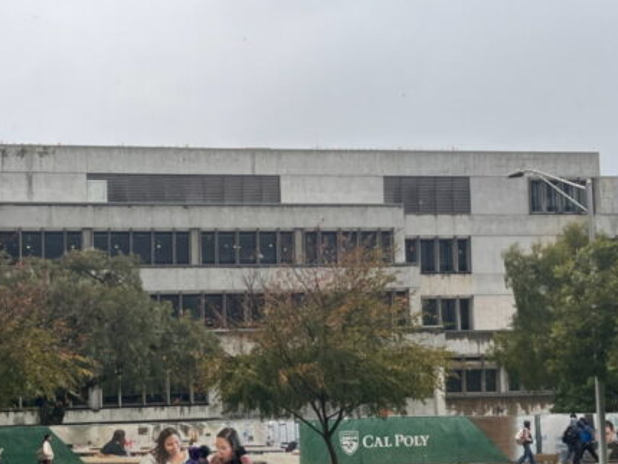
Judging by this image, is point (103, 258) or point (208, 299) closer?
point (103, 258)

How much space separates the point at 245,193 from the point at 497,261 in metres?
13.7

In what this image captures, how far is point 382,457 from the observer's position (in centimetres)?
4059

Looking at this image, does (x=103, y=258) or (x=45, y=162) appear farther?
(x=45, y=162)

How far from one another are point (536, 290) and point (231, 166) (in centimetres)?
1865

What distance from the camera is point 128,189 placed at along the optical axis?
59.6 meters

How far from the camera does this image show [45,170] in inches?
2306

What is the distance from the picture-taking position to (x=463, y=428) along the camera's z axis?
41.7 m

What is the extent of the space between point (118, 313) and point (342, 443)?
32.9ft

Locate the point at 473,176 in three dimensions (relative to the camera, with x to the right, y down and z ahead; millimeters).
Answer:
(8624, -2908, 63855)

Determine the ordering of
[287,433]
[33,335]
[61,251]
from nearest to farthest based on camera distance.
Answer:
[33,335] < [287,433] < [61,251]

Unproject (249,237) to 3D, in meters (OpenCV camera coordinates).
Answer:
(-2.84, 0.24, 57.64)

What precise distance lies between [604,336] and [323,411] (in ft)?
18.1

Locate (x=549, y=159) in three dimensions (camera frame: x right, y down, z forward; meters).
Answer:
(12.84, -3.88, 65.11)

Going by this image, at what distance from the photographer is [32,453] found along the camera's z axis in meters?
37.3

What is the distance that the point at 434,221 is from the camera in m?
62.5

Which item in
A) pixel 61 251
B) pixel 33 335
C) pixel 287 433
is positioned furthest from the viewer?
pixel 61 251

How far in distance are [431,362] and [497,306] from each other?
136 feet

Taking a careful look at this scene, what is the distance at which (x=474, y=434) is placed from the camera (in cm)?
4170

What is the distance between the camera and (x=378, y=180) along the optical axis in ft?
206

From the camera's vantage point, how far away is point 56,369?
22.0 metres

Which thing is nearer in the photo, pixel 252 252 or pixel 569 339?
pixel 569 339

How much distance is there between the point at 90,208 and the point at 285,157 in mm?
11227
